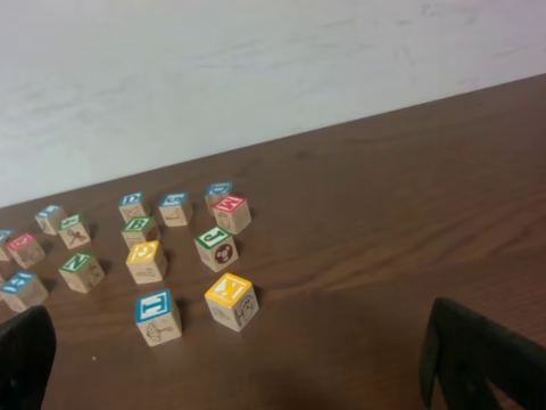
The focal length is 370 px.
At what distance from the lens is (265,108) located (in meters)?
0.594

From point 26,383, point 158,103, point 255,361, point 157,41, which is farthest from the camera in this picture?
point 158,103

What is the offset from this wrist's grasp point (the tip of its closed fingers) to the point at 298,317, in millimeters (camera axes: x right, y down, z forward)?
(31, 57, 211)

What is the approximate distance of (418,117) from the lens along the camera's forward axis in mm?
586

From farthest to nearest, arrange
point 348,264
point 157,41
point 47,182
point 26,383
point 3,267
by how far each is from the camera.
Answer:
point 47,182 > point 157,41 > point 3,267 > point 348,264 > point 26,383

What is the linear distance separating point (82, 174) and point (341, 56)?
0.465m

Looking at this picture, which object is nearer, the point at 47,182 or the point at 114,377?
the point at 114,377

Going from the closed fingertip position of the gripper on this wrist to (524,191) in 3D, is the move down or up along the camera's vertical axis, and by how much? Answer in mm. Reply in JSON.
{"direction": "up", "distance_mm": 47}

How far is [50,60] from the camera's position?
1.661 ft

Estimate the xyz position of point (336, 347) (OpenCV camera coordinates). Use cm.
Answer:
(4.5, 10.5, 27.7)

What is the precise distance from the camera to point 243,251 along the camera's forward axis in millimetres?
388

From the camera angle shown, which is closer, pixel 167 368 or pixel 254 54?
pixel 167 368

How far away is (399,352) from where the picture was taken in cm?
26.6

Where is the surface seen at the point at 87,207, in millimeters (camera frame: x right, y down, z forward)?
(-287, 4, 541)

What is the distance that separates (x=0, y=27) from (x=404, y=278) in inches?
23.68

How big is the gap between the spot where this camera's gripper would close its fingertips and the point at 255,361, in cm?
20.0

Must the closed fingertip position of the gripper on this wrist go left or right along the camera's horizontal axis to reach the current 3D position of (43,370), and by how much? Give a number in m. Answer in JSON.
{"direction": "left", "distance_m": 0.044}

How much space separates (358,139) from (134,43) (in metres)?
0.357

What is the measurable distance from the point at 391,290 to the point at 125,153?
470 millimetres

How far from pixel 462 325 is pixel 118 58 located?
0.566 meters

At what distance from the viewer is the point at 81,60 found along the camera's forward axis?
513mm

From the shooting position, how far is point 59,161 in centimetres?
58.4

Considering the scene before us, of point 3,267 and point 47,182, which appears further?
point 47,182

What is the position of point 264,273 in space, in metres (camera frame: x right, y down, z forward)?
(-0.009, 0.066, 0.355)

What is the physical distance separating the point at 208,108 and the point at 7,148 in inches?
13.35

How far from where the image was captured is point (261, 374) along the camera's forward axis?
268 mm

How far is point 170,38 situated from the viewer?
51.9 cm
